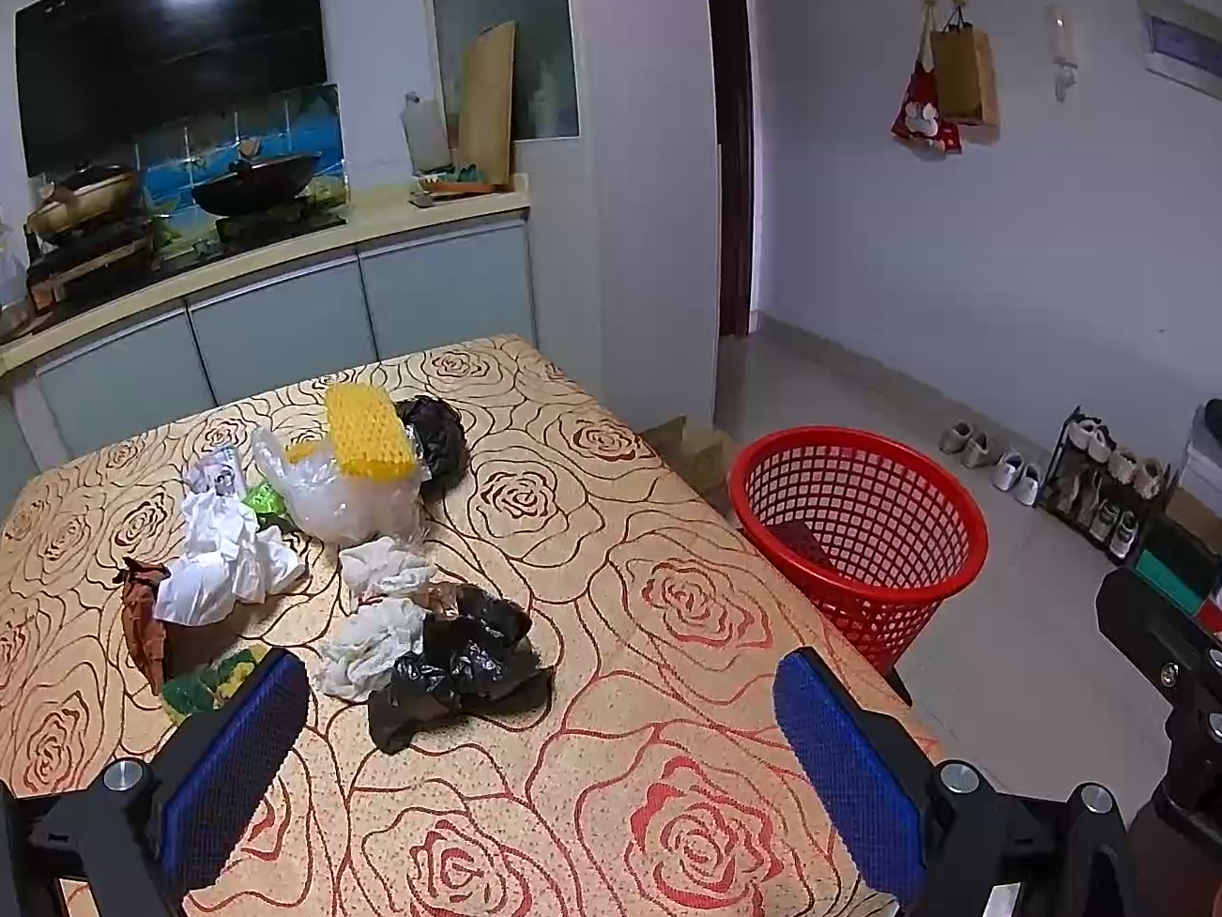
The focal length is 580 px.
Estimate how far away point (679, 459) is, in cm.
123.0
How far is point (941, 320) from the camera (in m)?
1.63
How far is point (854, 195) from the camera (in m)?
1.74
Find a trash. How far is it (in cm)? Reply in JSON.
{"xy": [378, 569], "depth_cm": 29.2}
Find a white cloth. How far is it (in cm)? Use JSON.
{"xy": [227, 565], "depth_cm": 29.8}
